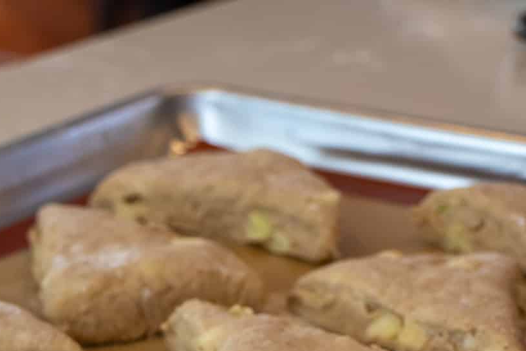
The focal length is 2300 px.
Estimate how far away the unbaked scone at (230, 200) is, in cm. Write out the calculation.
Edge pixels: (90, 197), (338, 252)
Physical size ≈ 10.7 cm
Size in pixels = √((338 − 90)² + (252 − 197)²) = 254 px
Depth = focal length × physical size ÷ size in pixels = 2300 × 10.7 ÷ 254 = 96.9 cm
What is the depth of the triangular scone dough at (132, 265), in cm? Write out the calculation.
Edge pixels: (28, 239), (260, 303)
Physical size ≈ 9.4 cm
Size in pixels = √((260 − 28)² + (303 − 239)²) = 241 px
Depth = focal length × physical size ÷ size in pixels = 2300 × 9.4 ÷ 241 = 89.7 cm
